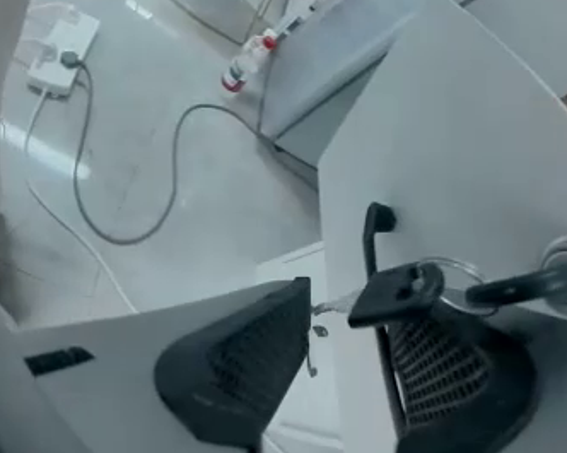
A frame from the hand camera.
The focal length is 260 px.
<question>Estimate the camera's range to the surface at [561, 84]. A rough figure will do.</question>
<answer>roughly 41 centimeters</answer>
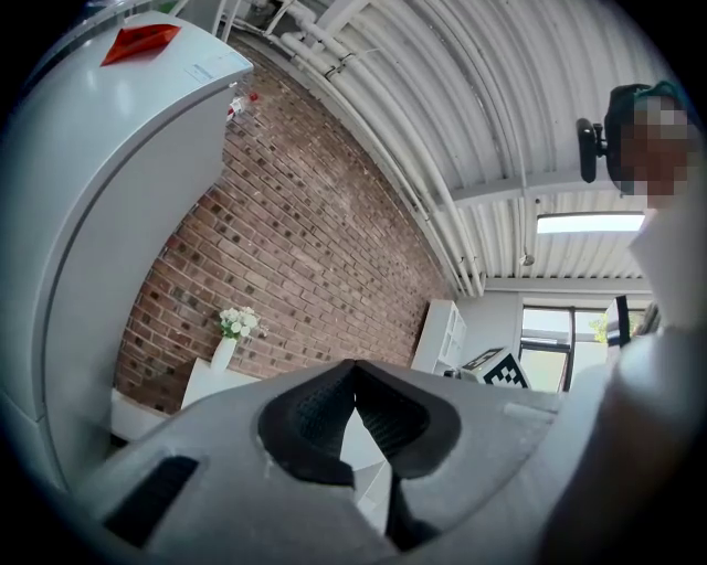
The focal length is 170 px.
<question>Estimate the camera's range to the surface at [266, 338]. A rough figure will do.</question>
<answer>roughly 79 centimeters</answer>
